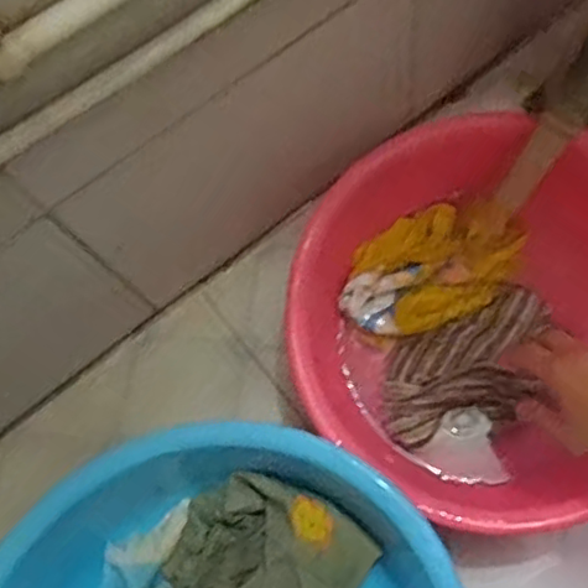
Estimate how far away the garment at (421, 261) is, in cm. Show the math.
Endpoints: (338, 309), (524, 230)
True size ≈ 19.2 cm
Size in pixels = √((524 - 338)² + (309 - 230)²) = 202 px
Focal length ≈ 740 px
Depth = focal length · true size / size in pixels = 740 · 19.2 / 202 = 70.3 cm
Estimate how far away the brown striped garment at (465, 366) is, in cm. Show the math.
Endpoints: (382, 407), (550, 321)
True size ≈ 17.0 cm
Size in pixels = √((550 - 382)² + (407 - 321)²) = 189 px
Depth = focal length · true size / size in pixels = 740 · 17.0 / 189 = 66.6 cm
